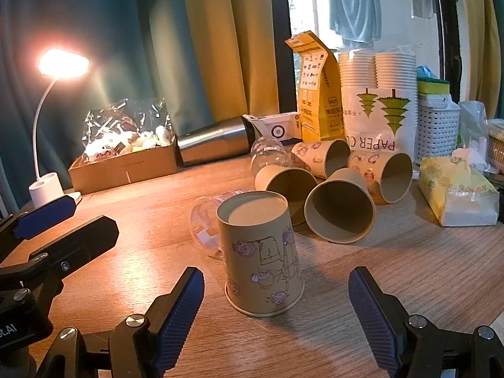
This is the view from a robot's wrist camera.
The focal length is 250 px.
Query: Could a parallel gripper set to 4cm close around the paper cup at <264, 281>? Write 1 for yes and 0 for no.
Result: 0
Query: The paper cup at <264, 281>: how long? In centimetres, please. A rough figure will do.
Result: Approximately 10cm.
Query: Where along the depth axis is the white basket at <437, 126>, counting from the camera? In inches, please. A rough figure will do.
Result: Approximately 15in.
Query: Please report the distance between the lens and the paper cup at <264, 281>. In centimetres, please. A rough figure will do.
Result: Approximately 18cm.
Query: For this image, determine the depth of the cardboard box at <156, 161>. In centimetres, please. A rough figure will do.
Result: Approximately 49cm.
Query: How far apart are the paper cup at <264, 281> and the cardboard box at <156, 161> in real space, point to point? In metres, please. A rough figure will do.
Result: Approximately 0.42m.
